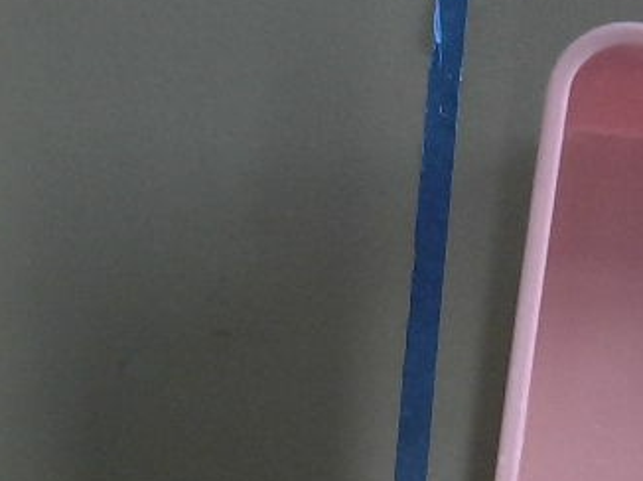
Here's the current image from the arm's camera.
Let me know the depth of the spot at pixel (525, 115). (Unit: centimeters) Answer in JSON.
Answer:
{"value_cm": 27.6}
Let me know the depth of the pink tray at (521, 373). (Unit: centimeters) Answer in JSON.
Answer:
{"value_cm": 17.7}
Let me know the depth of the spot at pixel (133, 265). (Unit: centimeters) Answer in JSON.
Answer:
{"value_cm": 29.7}
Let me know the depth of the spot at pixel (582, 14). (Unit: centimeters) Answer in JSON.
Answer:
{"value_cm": 27.2}
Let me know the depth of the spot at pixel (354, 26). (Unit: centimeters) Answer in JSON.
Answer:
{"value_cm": 28.3}
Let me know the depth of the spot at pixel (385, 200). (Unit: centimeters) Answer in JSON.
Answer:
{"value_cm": 28.3}
